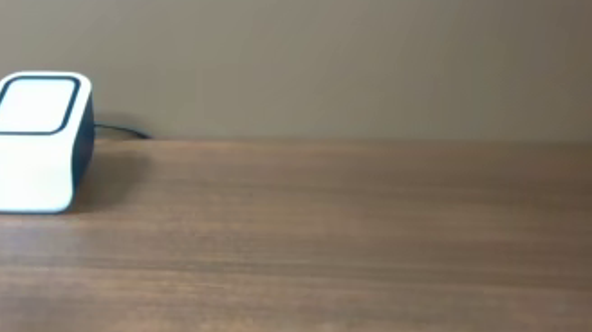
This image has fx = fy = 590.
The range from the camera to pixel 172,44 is 59 centimeters.
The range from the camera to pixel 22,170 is 46 centimeters.
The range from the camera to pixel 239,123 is 63 centimeters.
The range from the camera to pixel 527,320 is 40 centimeters.
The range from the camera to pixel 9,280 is 40 centimeters.
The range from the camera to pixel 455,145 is 65 centimeters.
